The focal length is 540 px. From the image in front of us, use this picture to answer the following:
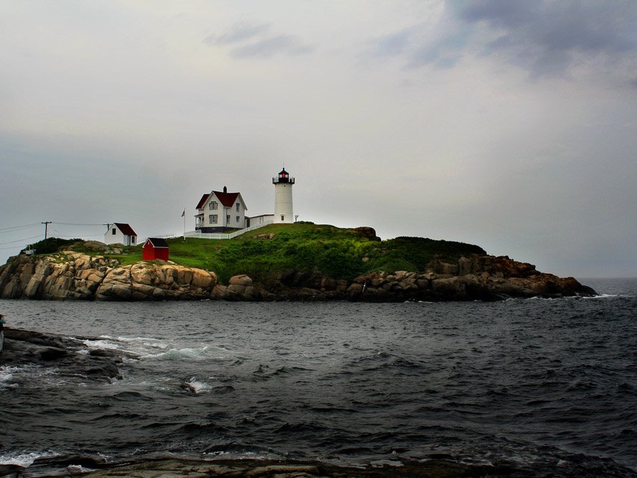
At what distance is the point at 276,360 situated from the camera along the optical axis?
2974 centimetres

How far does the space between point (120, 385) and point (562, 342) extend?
2813 centimetres

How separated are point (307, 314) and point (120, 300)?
29257mm

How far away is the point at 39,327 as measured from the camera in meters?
42.9

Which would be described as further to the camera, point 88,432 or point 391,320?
point 391,320

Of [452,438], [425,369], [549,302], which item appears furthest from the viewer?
[549,302]

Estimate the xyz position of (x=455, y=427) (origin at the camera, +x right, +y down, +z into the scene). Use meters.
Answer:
(4.36, 6.01, 17.41)

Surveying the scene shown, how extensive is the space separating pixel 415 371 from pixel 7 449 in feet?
58.9

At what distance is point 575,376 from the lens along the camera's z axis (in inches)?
991

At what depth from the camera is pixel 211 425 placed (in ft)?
56.2

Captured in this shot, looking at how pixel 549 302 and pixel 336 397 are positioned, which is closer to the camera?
pixel 336 397

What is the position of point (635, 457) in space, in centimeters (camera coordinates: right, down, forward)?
(875, 603, 1511)

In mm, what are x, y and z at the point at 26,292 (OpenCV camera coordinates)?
(-42917, 7913, 79452)

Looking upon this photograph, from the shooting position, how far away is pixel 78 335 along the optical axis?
35.0 meters

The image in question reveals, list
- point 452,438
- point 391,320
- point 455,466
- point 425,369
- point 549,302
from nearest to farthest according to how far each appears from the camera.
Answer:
point 455,466 < point 452,438 < point 425,369 < point 391,320 < point 549,302

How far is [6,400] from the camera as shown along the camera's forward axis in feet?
63.3

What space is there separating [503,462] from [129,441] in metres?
10.3

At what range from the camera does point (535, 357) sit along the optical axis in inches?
1206

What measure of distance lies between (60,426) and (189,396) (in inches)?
211

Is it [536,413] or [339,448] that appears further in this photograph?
[536,413]

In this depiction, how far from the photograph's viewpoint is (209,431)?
54.4ft

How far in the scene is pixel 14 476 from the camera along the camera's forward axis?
479 inches

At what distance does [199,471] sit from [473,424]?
9534 millimetres
